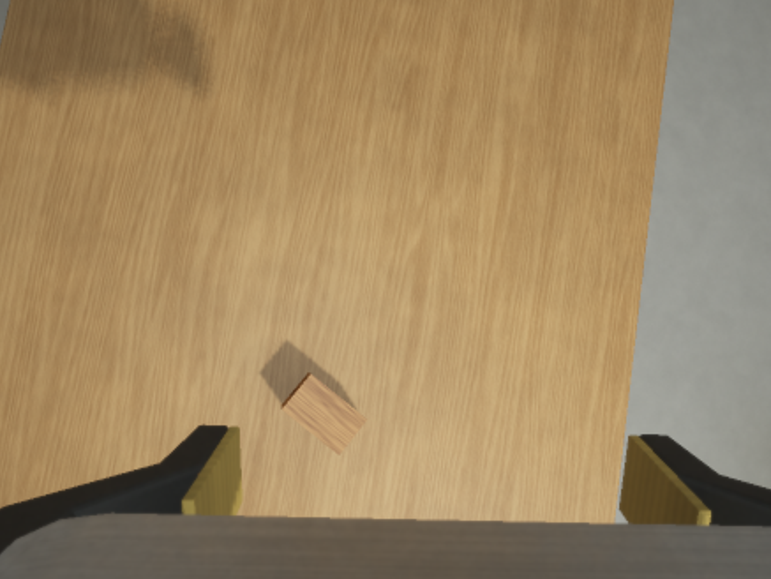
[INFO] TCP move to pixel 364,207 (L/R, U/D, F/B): left: 0.029 m, then up: 0.038 m, then forward: 0.340 m
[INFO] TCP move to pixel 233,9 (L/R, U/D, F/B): left: 0.127 m, then up: 0.183 m, then forward: 0.367 m
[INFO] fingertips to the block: 0.271 m
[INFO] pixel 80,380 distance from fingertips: 0.356 m
